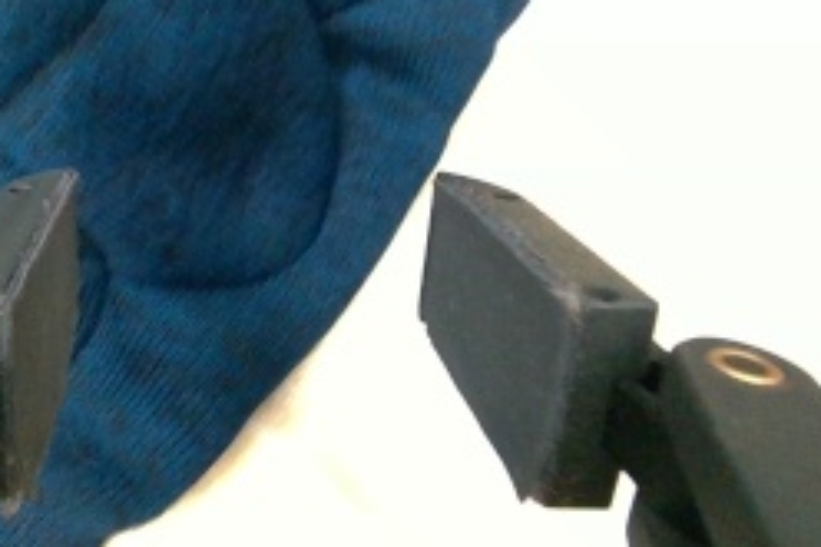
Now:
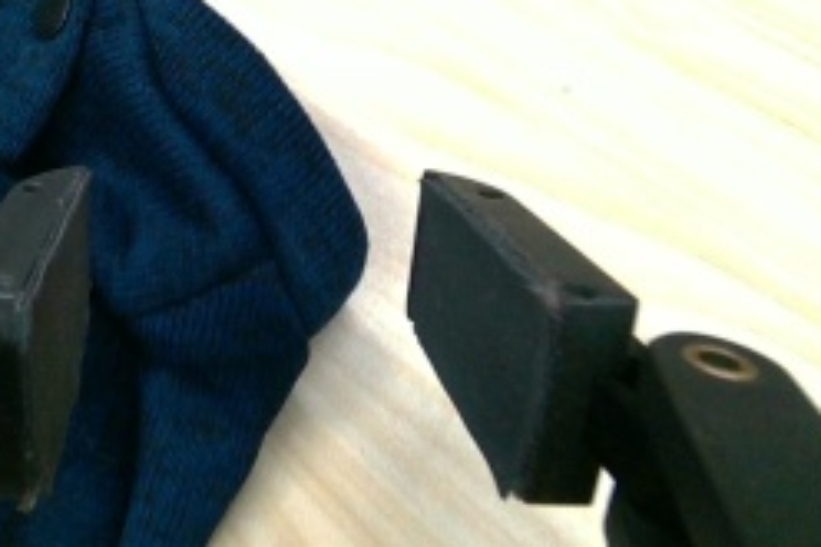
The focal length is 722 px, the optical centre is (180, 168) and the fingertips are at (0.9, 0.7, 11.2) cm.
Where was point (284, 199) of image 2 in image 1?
out of view
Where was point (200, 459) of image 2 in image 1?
[401, 136]
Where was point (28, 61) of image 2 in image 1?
out of view
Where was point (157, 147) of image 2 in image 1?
out of view
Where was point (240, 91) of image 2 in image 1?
out of view
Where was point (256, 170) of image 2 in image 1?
out of view
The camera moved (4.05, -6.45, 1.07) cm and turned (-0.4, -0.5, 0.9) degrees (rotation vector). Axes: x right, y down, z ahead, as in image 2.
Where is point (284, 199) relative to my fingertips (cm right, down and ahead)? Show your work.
Same point in image 1: out of view, so can't triangulate
Estimated depth ≈ 13.4 cm
Right of the camera = (x - centre x) × depth / focal length = (284 - 180) × 13.4 / 722 = 1.9 cm
Down from the camera = (y - centre y) × depth / focal length = (199 - 168) × 13.4 / 722 = 0.6 cm
Offset = (right, down, depth) - fingertips = (1.9, 0.6, 13.4) - (0.9, 0.7, 11.2) = (1.0, -0.1, 2.2) cm
Between the fingers? no
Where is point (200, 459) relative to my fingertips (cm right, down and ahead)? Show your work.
Same point in image 1: (401, 136)
Lens distortion: small
Without the rotation = (401, 136) rotated by (0.4, 0.5, -0.9) degrees = (407, 127)
Disparity in y = 127 - 459 = -332 px
Pixels from centre = 127 - 168 = -41 px
Depth = (focal length × move down - pixels from centre × move ahead) / disparity = (722 × (-6.45) - (-41) × 1.07) / (-332) = (-4656.9 - (-43.87)) / (-332) = -4613.03 / (-332) = 13.9 cm
Right of the camera = (x - centre x) × depth / focal length = (200 - 180) × 13.9 / 722 = 0.4 cm
Down from the camera = (y - centre y) × depth / focal length = (459 - 168) × 13.9 / 722 = 5.6 cm
Offset = (right, down, depth) - fingertips = (0.4, 5.6, 13.9) - (0.9, 0.7, 11.2) = (-0.5, 4.9, 2.7) cm
Between the fingers? no
